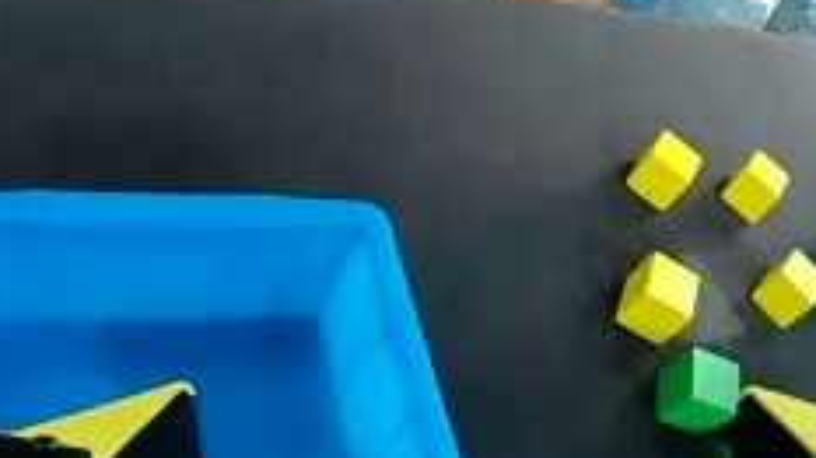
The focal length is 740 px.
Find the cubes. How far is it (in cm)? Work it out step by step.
Pixel: (649, 298)
Endpoints: (640, 338), (678, 263)
Size in pixels = √((678 − 640)² + (338 − 263)²) = 84 px
Actual size ≈ 4.3 cm
Distance = focal length × actual size / size in pixels = 740 × 4.3 / 84 = 37.9 cm
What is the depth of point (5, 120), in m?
0.294
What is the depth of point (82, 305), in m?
0.245
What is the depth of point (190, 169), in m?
0.322
